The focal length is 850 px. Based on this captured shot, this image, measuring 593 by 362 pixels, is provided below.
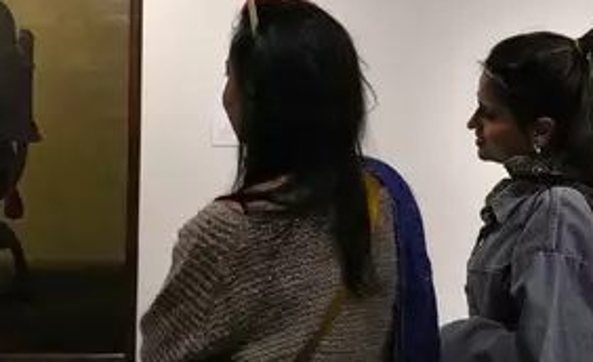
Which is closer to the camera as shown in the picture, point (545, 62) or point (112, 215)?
point (545, 62)

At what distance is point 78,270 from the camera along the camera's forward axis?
2212 millimetres

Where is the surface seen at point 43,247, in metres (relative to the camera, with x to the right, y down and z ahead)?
(-0.66, 0.17, 2.18)

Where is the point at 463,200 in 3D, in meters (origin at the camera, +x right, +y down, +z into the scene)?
(0.45, 0.06, 2.40)

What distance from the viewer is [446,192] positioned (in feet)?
7.83

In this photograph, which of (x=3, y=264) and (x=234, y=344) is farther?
(x=3, y=264)

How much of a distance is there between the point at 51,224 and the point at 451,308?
44.5 inches

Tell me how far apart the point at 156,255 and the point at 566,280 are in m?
1.26

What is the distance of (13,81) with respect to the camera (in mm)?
2106

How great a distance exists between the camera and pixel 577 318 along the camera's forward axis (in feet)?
4.13

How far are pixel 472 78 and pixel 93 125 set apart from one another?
1014mm

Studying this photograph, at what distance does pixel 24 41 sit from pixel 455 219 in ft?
4.09

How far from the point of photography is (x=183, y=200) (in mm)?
2245

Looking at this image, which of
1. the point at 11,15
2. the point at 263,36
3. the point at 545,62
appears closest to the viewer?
the point at 263,36

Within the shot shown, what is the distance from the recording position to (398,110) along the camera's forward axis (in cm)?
233

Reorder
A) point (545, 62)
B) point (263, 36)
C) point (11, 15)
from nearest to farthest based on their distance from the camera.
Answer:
point (263, 36) < point (545, 62) < point (11, 15)

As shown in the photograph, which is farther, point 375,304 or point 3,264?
point 3,264

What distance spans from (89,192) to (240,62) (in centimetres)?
121

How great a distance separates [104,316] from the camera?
2239 millimetres

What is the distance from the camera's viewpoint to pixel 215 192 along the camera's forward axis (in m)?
2.26

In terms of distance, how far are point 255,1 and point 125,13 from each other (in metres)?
1.12

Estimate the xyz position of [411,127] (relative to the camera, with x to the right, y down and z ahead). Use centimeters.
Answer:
(30, -14, 234)

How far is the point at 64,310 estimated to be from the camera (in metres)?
2.22
